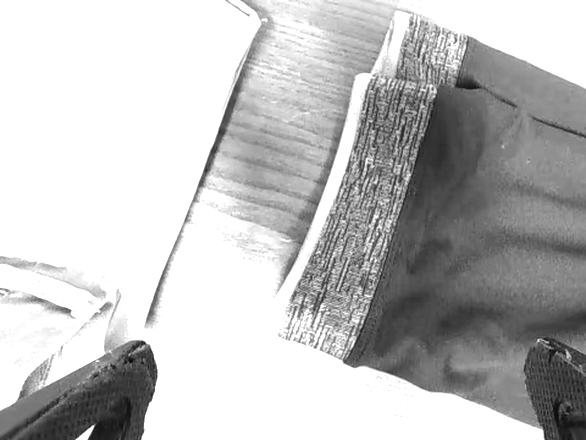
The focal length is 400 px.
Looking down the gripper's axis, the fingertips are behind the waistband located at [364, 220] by 13.5 cm.
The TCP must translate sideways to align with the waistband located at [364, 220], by 1.2 cm to the right.
